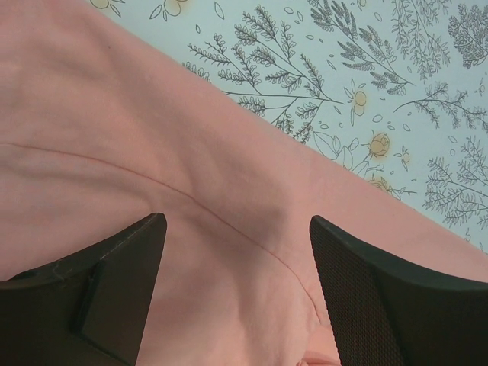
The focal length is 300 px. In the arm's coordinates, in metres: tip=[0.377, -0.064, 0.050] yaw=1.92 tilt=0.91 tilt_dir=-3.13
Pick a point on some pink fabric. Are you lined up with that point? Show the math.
Pink fabric: pixel (116, 136)
Where the gripper would land if lowered vertically: (223, 217)
Error right in the picture ≈ -0.054 m
Error up in the picture ≈ 0.042 m
Picture right, in the arm's axes = (cos(yaw), sin(yaw)) = (cos(1.92), sin(1.92)) = (-0.342, 0.940)
Picture up, in the arm's axes = (-sin(yaw), cos(yaw)) = (-0.940, -0.342)
Move = error right * picture right + error up * picture up = -0.054 * (-0.342, 0.940) + 0.042 * (-0.940, -0.342) = (-0.021, -0.065) m
Goal = tip + move = (0.377, -0.064) + (-0.021, -0.065) = (0.356, -0.129) m
Length of the move = sqrt((-0.021)^2 + (-0.065)^2) = 0.068 m
Lined up (within 0.02 m)? 0.068 >= 0.02, so no
